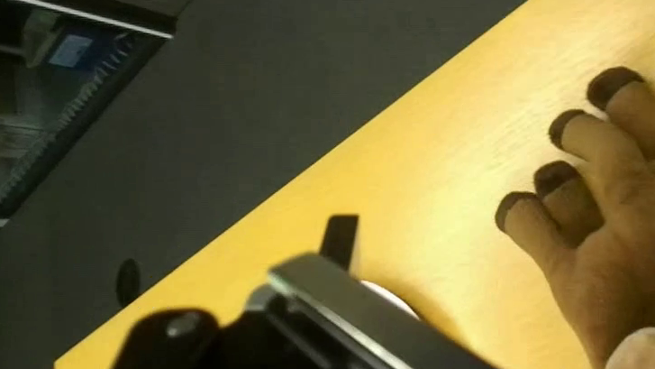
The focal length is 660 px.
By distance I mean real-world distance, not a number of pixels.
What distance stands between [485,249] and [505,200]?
0.187 ft

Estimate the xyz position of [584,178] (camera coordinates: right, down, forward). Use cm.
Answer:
(15.6, -0.3, 38.6)

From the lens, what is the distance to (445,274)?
0.482 metres

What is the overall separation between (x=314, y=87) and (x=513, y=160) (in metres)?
1.838

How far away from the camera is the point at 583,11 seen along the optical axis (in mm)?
406

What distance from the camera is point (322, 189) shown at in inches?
23.69

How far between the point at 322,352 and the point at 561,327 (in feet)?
1.138

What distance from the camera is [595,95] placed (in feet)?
1.218

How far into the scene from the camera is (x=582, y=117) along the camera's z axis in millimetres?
376

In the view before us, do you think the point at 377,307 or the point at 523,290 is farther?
the point at 523,290

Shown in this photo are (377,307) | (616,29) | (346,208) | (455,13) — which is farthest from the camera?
(455,13)

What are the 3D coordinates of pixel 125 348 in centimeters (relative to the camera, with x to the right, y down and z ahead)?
(-2.9, 2.4, 10.2)

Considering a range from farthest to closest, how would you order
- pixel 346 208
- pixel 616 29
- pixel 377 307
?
pixel 346 208, pixel 616 29, pixel 377 307

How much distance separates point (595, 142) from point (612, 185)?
32mm

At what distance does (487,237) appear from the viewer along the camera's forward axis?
0.454m

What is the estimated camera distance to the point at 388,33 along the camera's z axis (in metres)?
1.975

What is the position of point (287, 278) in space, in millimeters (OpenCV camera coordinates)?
(-7, 16, 119)

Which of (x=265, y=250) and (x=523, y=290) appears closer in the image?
(x=523, y=290)

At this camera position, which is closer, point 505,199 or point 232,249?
point 505,199

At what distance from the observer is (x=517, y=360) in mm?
430

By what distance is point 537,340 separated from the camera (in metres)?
0.420

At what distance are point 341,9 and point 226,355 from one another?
2.140 m

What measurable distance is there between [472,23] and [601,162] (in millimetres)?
1460
